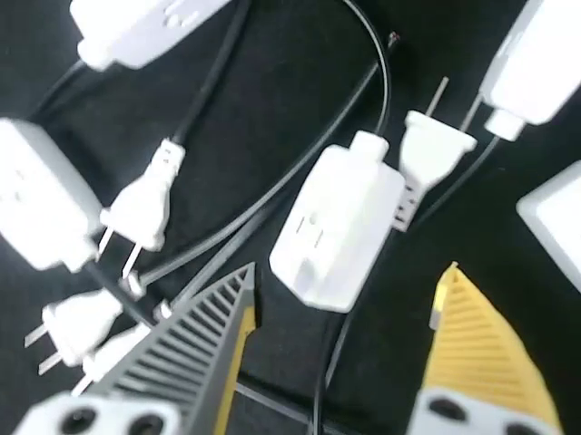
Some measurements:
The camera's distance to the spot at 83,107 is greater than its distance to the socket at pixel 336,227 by 1.3 in.
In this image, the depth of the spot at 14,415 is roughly 6.9 in.
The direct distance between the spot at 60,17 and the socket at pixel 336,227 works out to 5.3 in.
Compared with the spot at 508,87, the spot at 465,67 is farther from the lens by 0.9 in.
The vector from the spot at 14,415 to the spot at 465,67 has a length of 9.0 in.
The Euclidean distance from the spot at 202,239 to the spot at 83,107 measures 2.7 in.
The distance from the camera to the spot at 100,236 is 6.3 in.
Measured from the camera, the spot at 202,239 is 6.3 in away.
